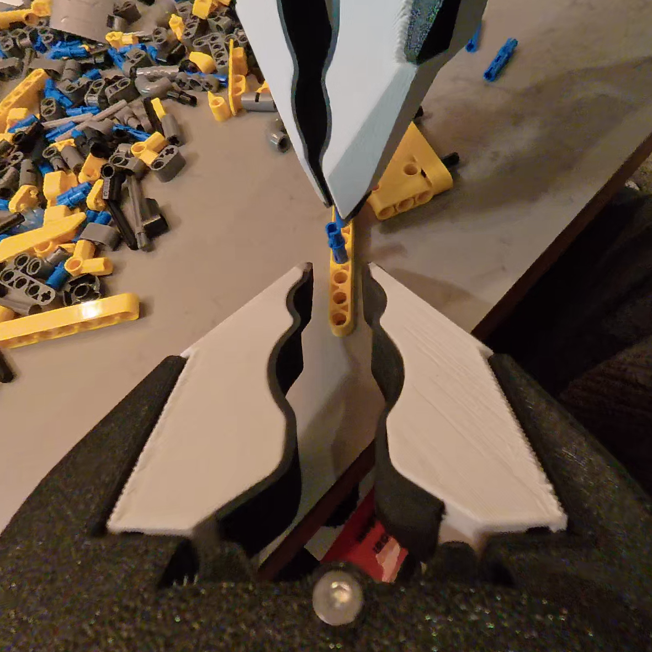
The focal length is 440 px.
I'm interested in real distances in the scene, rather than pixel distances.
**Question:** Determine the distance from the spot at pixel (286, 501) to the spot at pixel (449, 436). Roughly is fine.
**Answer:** 1 inch

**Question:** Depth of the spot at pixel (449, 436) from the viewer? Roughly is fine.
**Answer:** 3 inches

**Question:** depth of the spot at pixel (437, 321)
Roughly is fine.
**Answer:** 4 inches

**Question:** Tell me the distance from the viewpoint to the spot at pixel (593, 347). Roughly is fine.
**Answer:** 7 inches

